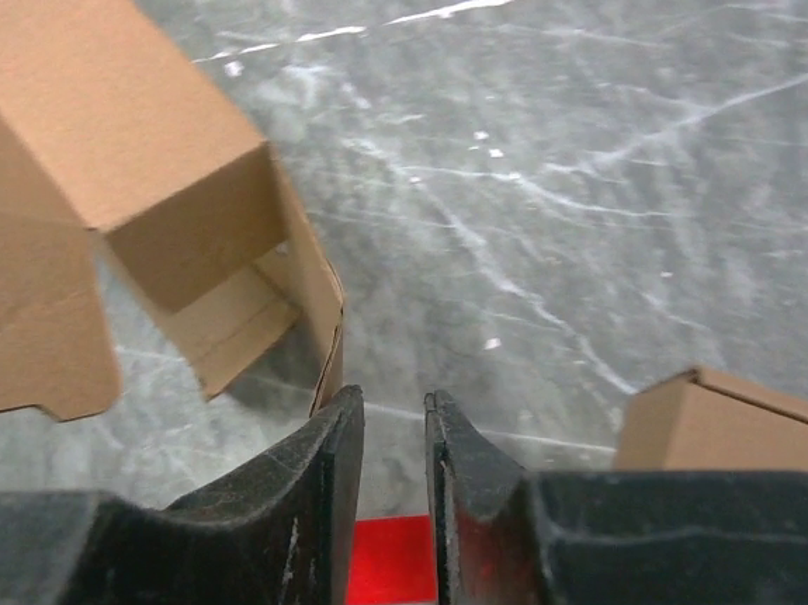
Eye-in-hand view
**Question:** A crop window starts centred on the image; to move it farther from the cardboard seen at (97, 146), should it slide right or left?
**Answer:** Right

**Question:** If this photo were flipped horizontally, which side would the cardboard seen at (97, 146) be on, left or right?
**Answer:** Right

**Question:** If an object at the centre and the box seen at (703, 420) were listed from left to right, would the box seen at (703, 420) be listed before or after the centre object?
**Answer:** After

